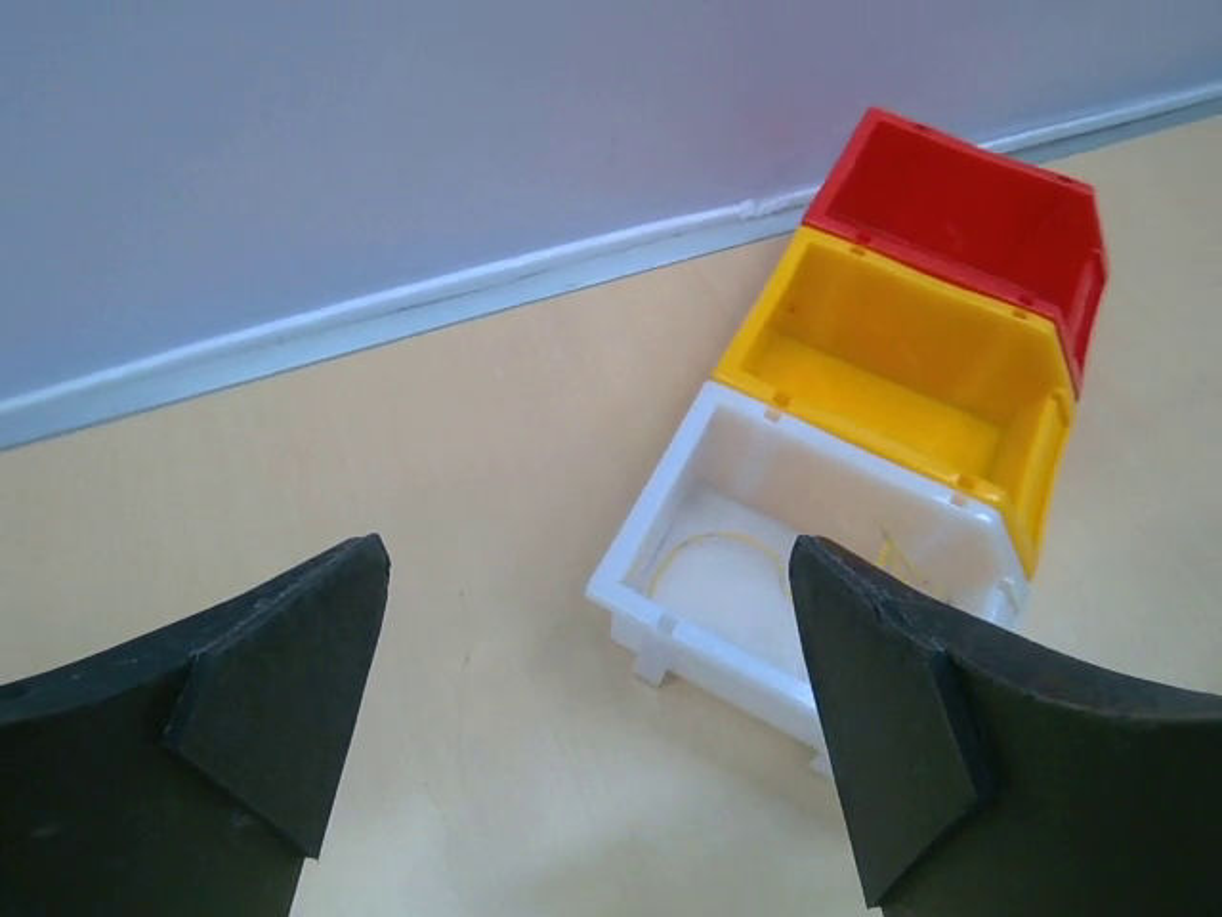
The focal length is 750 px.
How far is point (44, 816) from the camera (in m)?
0.062
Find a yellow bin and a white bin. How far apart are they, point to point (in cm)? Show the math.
Yellow bin: pixel (923, 371), depth ~ 42.9 cm
White bin: pixel (690, 581), depth ~ 38.0 cm
Gap in the image plane ~ 17.9 cm
Depth gap = 42.9 - 38.0 = 4.9 cm
Straight-line distance = sqrt(gap in the image plane**2 + depth gap**2) = sqrt(17.9**2 + 4.9**2) = 18.6 cm
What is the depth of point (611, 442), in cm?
42.2
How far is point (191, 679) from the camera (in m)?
0.082
